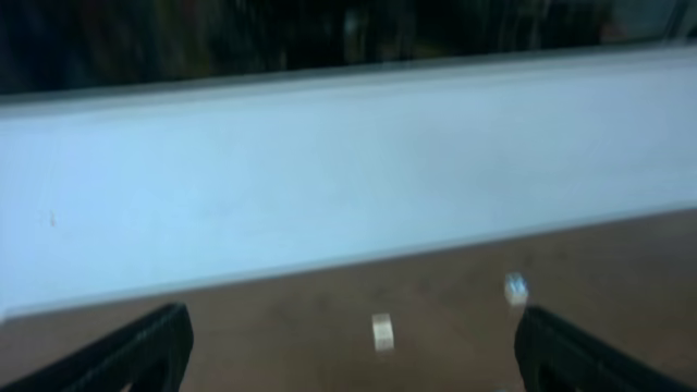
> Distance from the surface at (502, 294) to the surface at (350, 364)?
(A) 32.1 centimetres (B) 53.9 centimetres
A
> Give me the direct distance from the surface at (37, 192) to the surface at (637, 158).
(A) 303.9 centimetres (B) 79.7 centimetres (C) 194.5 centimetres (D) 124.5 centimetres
D
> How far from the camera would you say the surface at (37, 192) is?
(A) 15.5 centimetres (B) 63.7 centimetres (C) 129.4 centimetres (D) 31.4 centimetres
B
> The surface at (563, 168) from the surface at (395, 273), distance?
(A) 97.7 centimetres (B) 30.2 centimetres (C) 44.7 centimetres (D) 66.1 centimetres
C
